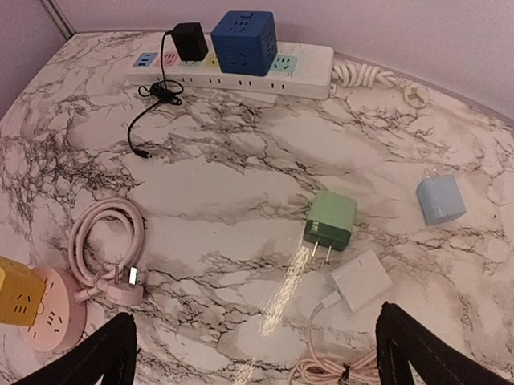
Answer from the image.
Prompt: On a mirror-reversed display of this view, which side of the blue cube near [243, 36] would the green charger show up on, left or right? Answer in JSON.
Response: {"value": "left"}

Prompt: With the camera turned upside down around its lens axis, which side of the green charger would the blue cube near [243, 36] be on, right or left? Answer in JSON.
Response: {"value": "right"}

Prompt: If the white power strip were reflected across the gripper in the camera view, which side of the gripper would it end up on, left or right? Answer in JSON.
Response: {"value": "left"}

